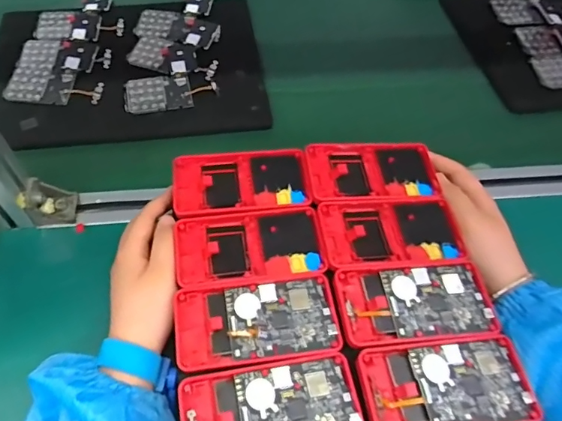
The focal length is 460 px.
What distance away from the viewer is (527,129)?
61.8 cm

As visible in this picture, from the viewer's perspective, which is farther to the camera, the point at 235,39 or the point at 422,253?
the point at 235,39

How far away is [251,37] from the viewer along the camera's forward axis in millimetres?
631

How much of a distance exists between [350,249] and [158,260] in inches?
6.32

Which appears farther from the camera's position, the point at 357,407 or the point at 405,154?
the point at 405,154

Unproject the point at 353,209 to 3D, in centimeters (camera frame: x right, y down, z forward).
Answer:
(6.4, -0.2, 42.3)

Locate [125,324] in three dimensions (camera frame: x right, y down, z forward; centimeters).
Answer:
(-12.1, 8.9, 35.8)

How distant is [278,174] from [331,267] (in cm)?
10.1

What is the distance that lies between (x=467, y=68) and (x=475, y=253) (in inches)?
13.79

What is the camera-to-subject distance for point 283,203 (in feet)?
1.36

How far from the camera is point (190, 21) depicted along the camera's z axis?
62.3 centimetres

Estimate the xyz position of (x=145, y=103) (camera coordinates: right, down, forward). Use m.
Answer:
(-0.165, -0.130, 0.546)

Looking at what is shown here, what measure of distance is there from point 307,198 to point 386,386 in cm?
16.2

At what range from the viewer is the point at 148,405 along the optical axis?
334 millimetres

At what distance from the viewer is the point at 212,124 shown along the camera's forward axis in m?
0.55

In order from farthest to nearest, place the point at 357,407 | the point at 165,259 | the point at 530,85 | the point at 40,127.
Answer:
1. the point at 530,85
2. the point at 40,127
3. the point at 165,259
4. the point at 357,407

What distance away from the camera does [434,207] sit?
432 millimetres

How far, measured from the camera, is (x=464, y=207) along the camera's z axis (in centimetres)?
43.0

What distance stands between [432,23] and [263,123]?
1.115 feet

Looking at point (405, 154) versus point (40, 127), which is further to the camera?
point (40, 127)

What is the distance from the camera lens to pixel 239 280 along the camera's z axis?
0.37 m

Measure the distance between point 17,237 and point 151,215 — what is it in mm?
159

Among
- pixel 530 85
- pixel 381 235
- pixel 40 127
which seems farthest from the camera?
pixel 530 85
